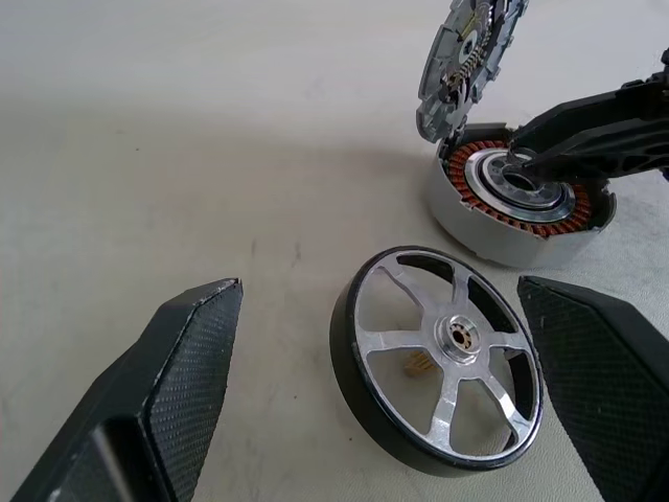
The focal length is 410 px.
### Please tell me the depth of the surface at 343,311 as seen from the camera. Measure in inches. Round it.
5 inches

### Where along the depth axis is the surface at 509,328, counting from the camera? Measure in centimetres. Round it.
16 centimetres

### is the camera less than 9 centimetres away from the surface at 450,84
no

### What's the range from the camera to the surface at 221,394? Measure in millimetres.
87 millimetres

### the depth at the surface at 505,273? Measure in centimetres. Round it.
21 centimetres

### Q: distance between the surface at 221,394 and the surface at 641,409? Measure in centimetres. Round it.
7 centimetres

